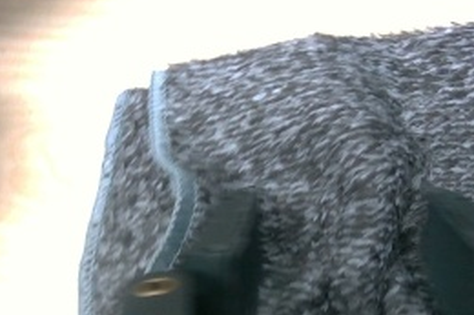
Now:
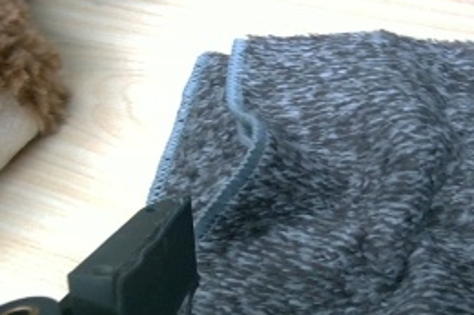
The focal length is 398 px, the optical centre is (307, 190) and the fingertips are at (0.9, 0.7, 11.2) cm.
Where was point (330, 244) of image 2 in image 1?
[291, 299]
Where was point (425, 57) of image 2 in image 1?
[370, 56]
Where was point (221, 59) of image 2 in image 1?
[143, 94]
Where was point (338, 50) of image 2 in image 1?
[269, 65]
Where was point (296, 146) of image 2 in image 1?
[238, 187]
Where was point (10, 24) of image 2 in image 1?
out of view
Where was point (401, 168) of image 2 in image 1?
[359, 197]
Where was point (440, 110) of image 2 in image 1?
[394, 117]
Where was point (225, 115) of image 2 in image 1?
[155, 161]
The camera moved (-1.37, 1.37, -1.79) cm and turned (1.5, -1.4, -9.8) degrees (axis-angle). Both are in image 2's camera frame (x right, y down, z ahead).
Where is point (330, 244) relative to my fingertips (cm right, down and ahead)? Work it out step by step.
Match in image 1: (291, 299)
Lens distortion: small
With the camera's turn undone = (291, 299) rotated by (-1.5, 1.4, 9.8) degrees = (281, 307)
Disparity in y = 307 - 244 = 63 px
Pixels from centre = 307 - 190 = 117 px
Depth = (focal length * move down - pixels from centre * move ahead) / disparity = (398 * 1.37 - 117 * (-1.79)) / 63 = (545.26 - (-209.43)) / 63 = 754.69 / 63 = 12.0 cm
Right of the camera = (x - centre x) * depth / focal length = (330 - 307) * 12.0 / 398 = 0.7 cm
Down from the camera = (y - centre y) * depth / focal length = (244 - 190) * 12.0 / 398 = 1.6 cm
Offset = (right, down, depth) - fingertips = (0.7, 1.6, 12.0) - (0.9, 0.7, 11.2) = (-0.2, 0.9, 0.8) cm
Between the fingers? maybe
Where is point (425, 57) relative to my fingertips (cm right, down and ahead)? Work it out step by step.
Match in image 1: (370, 56)
Lens distortion: small
With the camera's turn undone = (370, 56) rotated by (-1.5, 1.4, 9.8) degrees = (400, 80)
Disparity in x = 400 - 425 = -25 px
Pixels from centre = 400 - 307 = 93 px
Depth = (focal length * move right - pixels from centre * move ahead) / disparity = (398 * (-1.37) - 93 * (-1.79)) / (-25) = (-545.26 - (-166.47)) / (-25) = -378.79 / (-25) = 15.2 cm
Right of the camera = (x - centre x) * depth / focal length = (425 - 307) * 15.2 / 398 = 4.5 cm
Down from the camera = (y - centre y) * depth / focal length = (57 - 190) * 15.2 / 398 = -5.1 cm
Offset = (right, down, depth) - fingertips = (4.5, -5.1, 15.2) - (0.9, 0.7, 11.2) = (3.6, -5.8, 4.0) cm
Between the fingers? no
